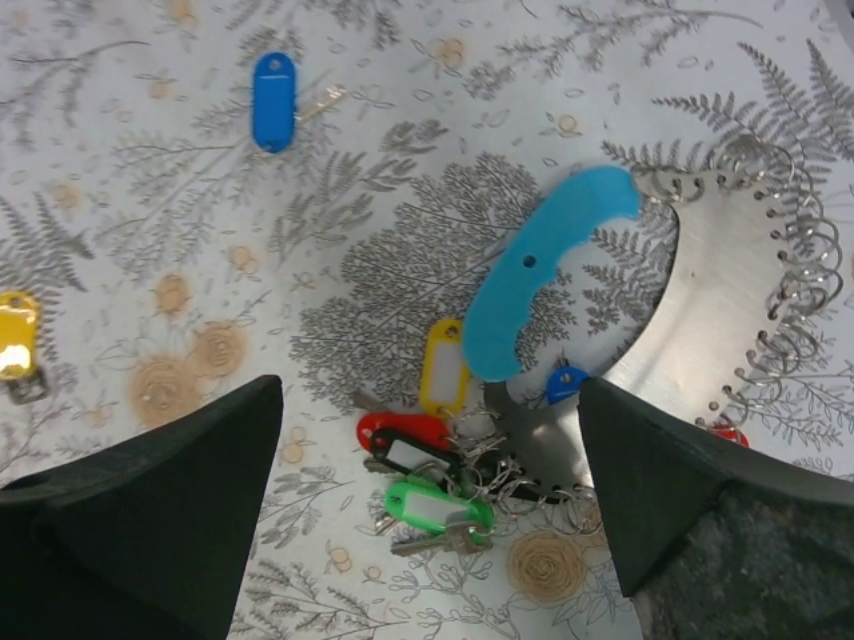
Q: Looking at this photo directly, which side of the picture is the yellow key at (x=19, y=307) on, left or right? Return JSON.
A: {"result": "left"}
Q: If the red key at (x=429, y=430) and the yellow key at (x=19, y=307) swapped places, would the red key at (x=429, y=430) end up farther left in the picture? Return JSON.
A: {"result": "yes"}
